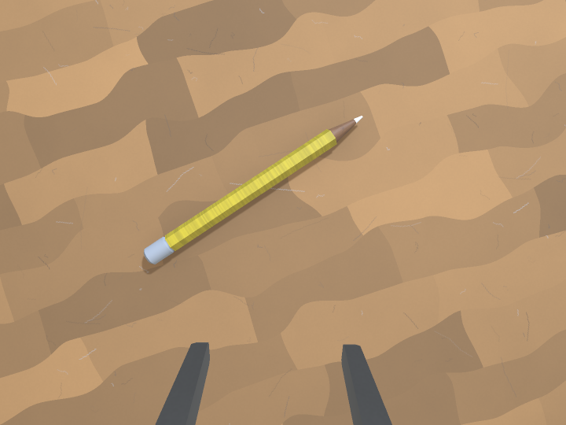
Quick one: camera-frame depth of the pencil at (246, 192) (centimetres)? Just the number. 15.4
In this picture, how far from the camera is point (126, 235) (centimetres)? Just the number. 16.0
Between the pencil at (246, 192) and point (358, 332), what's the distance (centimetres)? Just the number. 8.0
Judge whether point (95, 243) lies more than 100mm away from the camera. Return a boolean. true
